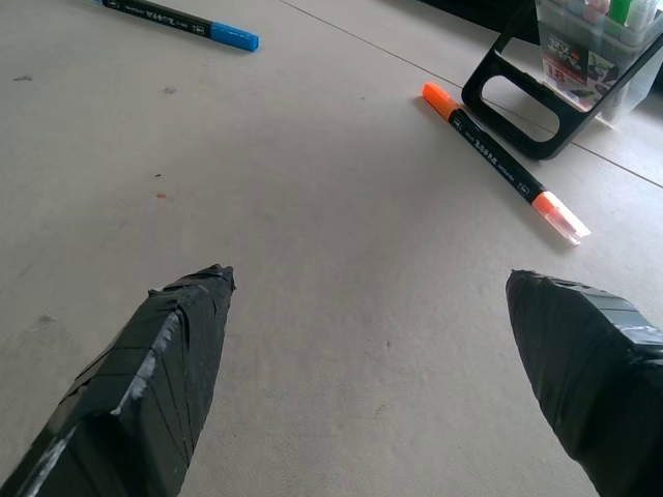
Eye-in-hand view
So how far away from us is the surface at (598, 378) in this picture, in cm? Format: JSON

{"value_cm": 6.8}

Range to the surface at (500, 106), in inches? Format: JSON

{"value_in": 11.5}

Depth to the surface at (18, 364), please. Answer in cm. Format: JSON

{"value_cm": 13.7}

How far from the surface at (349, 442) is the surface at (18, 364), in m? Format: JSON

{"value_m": 0.116}

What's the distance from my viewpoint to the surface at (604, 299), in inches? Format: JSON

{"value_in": 2.9}

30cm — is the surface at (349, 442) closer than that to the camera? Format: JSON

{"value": true}

